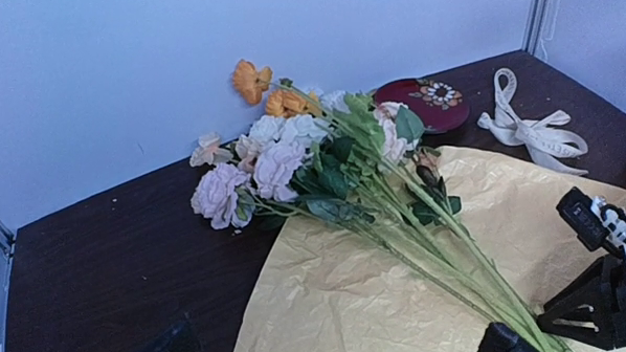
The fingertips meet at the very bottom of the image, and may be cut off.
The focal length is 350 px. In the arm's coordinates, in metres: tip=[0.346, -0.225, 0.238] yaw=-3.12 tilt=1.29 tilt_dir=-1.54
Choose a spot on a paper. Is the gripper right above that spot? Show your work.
Paper: at (343, 327)
Going straight down, the gripper lands: below the image
Gap right in the image ≈ -0.005 m
Gap up in the image ≈ 0.098 m
Image right, in the arm's axes = (cos(yaw), sin(yaw)) = (cos(-3.12), sin(-3.12)) = (-1.000, -0.022)
Image up, in the arm's axes = (-sin(yaw), cos(yaw)) = (0.022, -1.000)
Move = gap right × image right + gap up × image up = -0.005 × (-1.000, -0.022) + 0.098 × (0.022, -1.000) = (0.007, -0.098) m
Goal = tip + move = (0.346, -0.225) + (0.007, -0.098) = (0.353, -0.323) m
Length of the move = √(0.007² + (-0.098)²) = 0.098 m
Lined up (within 0.02 m)? 0.098 ≥ 0.02, so no
